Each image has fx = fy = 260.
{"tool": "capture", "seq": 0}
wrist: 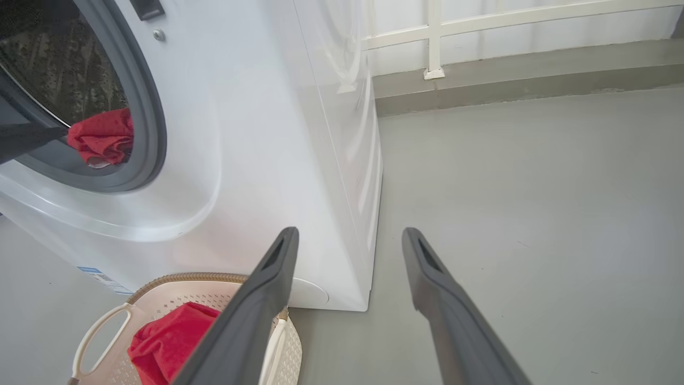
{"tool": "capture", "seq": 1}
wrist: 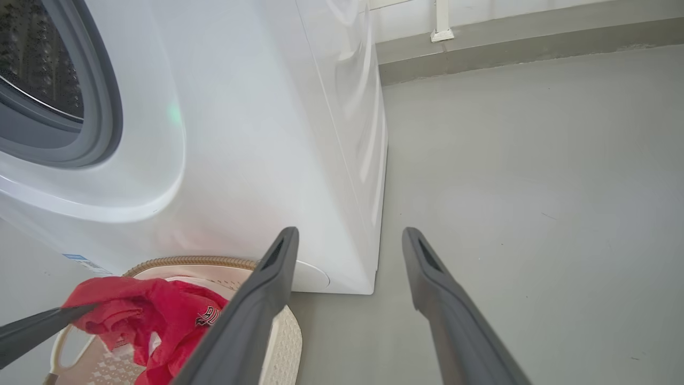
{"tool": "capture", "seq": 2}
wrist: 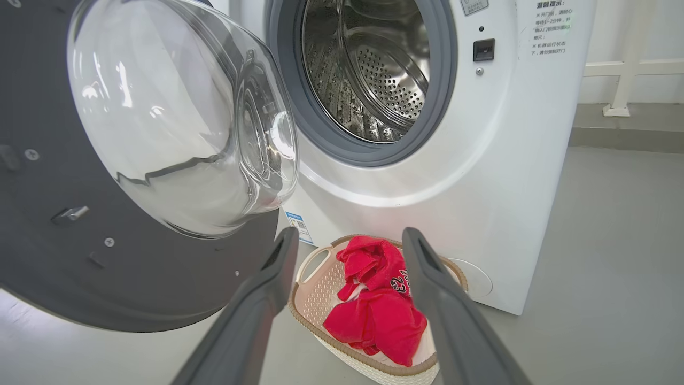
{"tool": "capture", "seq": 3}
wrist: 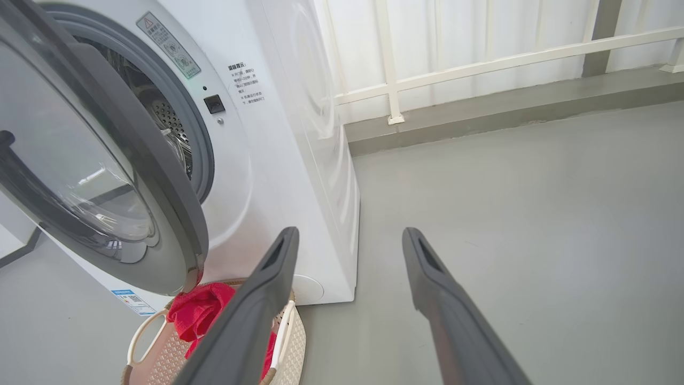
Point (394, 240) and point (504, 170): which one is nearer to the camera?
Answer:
point (394, 240)
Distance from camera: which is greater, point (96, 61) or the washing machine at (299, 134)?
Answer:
washing machine at (299, 134)
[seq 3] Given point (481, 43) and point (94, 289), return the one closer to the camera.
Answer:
point (94, 289)
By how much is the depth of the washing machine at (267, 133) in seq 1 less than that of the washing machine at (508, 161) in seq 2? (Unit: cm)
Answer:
13.3
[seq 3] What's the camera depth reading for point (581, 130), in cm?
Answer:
95.6
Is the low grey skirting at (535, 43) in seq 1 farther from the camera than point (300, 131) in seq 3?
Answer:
yes
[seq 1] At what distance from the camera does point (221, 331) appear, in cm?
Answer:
6.4
